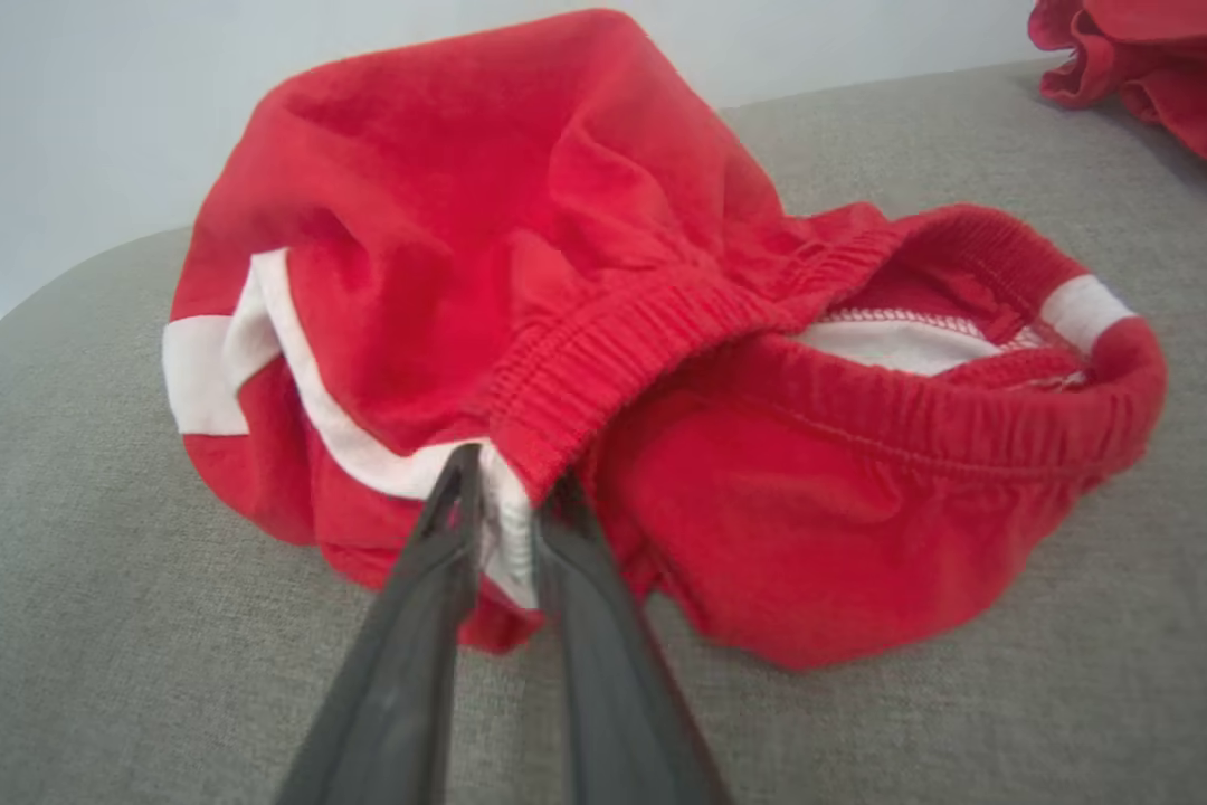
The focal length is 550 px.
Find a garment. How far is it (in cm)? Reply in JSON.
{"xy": [659, 291], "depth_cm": 9.8}
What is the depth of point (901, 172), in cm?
20.4
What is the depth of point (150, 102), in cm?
57.3
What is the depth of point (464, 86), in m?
0.136
